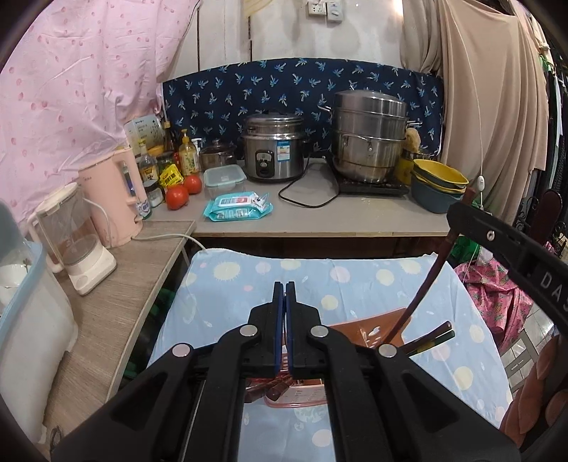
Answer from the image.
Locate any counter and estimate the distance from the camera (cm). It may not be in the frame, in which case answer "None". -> (355,217), 63.5 centimeters
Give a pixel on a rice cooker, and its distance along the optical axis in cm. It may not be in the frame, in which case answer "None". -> (272,149), 74.8 centimeters
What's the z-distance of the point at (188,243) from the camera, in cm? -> 61.1 centimeters
